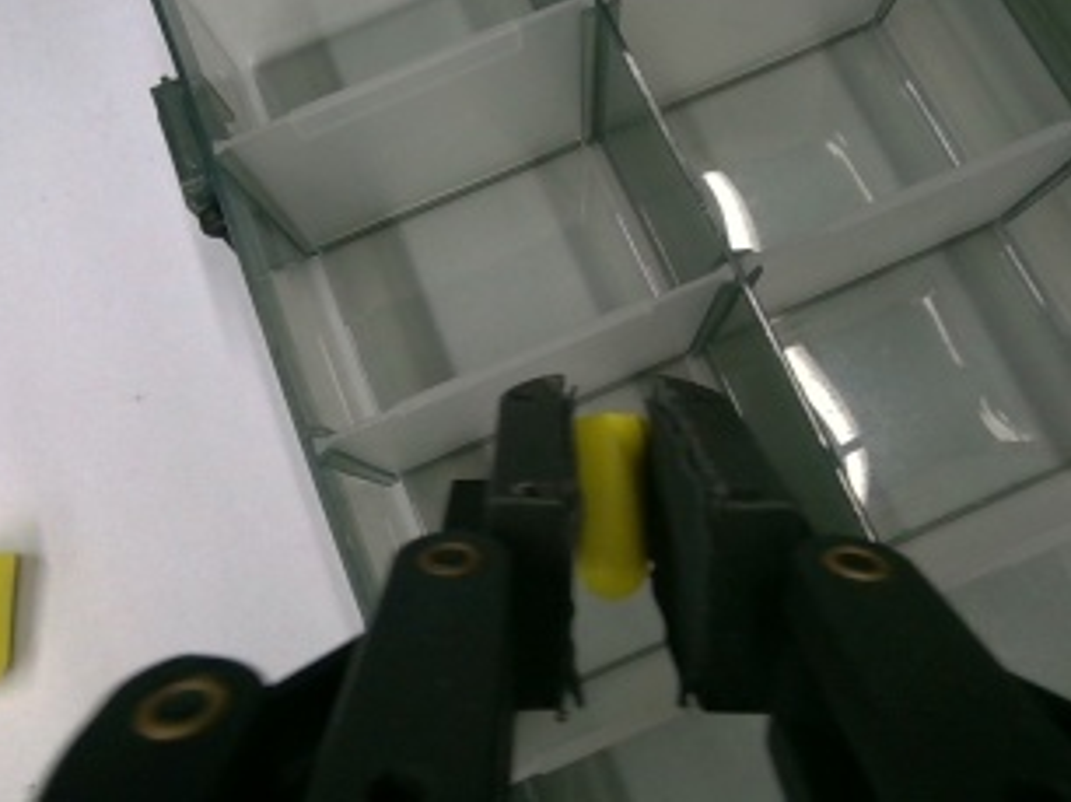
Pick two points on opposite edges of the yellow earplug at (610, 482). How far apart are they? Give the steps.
Physical span ≈ 2.2 cm
Edges: (610, 411), (610, 597)
Span in pixels = 597 − 411 = 186 px
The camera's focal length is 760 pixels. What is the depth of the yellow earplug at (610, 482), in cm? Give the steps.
Distance = focal length × physical span ÷ span in pixels = 760 × 2.2 ÷ 186 = 9.0 cm
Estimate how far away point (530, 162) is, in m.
0.154
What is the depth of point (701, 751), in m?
0.131
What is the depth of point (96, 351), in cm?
15.5
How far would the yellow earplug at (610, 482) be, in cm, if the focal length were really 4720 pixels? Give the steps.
Distance = focal length × physical span ÷ span in pixels = 4720 × 2.2 ÷ 186 = 55.8 cm
